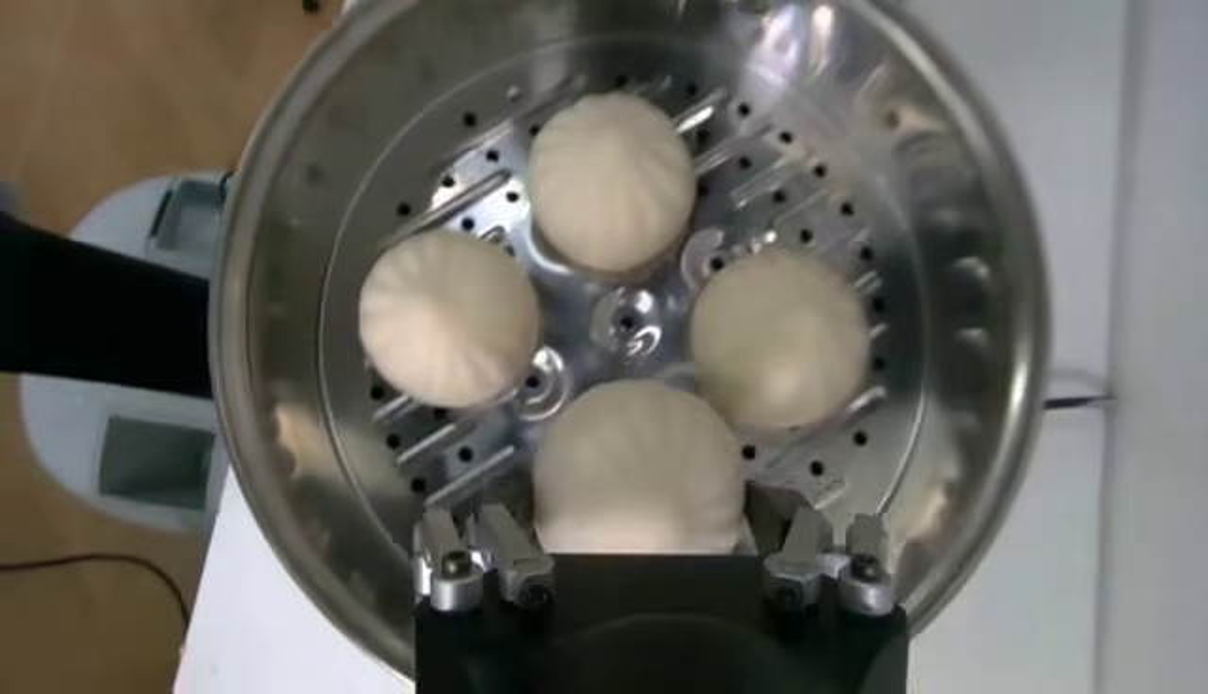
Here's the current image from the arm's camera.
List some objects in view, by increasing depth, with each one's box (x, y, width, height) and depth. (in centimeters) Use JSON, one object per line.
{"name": "white steamed bun", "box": [534, 381, 210, 173], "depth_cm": 18.7}
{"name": "white steamed bun", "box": [359, 230, 181, 177], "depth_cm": 24.0}
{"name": "white steamed bun", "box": [691, 249, 179, 179], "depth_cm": 24.4}
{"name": "white steamed bun", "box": [530, 92, 165, 181], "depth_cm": 25.4}
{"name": "metal steamer pot", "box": [210, 0, 839, 675], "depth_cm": 29.2}
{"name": "white plastic stool", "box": [19, 172, 207, 360], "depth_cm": 92.6}

